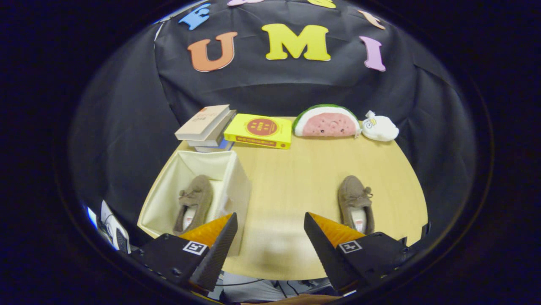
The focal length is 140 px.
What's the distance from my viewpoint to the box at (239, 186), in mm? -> The camera is 288 millimeters from the box at (239, 186).
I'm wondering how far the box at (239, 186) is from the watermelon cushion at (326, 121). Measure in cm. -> About 43.4 centimeters apart.
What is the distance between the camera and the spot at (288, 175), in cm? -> Roughly 42.9 centimeters from the viewpoint.
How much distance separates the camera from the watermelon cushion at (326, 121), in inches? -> Roughly 20.1 inches from the viewpoint.
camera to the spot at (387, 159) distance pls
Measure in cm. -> Estimated at 44.5 centimeters.
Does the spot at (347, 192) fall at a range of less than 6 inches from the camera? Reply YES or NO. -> NO
